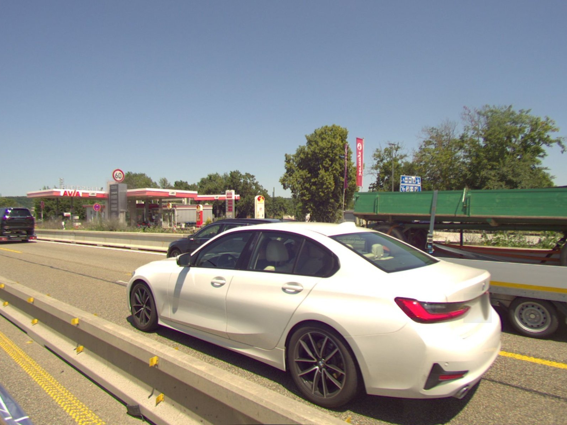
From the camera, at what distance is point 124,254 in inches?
591

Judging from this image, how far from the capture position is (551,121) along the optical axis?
4357cm

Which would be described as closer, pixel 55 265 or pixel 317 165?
pixel 55 265

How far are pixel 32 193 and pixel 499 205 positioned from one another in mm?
60266

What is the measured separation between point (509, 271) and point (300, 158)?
35.0 metres

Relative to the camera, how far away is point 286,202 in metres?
78.0

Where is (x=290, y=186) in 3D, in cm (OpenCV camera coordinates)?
(67, -259, 3641)

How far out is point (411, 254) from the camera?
8.37 ft

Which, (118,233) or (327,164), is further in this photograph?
(327,164)

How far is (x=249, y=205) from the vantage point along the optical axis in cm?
7668

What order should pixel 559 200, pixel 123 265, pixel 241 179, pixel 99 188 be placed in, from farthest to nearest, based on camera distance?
pixel 241 179 > pixel 99 188 > pixel 123 265 > pixel 559 200

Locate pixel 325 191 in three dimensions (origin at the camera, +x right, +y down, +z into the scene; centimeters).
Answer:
(392, -193, 3344)

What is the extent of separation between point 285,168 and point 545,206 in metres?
32.9

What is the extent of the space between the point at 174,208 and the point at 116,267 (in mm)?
43900

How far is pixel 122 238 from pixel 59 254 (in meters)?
2.92

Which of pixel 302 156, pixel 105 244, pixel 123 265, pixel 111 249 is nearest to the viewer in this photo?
pixel 123 265

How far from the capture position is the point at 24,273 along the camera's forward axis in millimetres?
9673

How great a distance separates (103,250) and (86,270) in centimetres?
767

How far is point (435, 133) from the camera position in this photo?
4814 centimetres

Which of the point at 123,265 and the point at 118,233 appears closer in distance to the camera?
the point at 123,265

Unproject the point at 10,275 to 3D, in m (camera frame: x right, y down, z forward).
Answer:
(-7.45, 1.66, 9.46)

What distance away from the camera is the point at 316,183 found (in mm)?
34571

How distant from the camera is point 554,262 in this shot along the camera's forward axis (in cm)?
453
